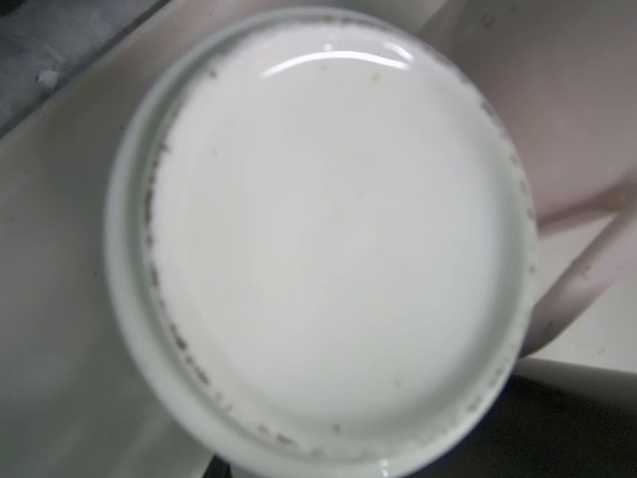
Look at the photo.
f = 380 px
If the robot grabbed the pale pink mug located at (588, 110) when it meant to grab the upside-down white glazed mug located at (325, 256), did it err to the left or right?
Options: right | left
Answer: right
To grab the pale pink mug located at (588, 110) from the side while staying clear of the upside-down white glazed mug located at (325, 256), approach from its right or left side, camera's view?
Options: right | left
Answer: right
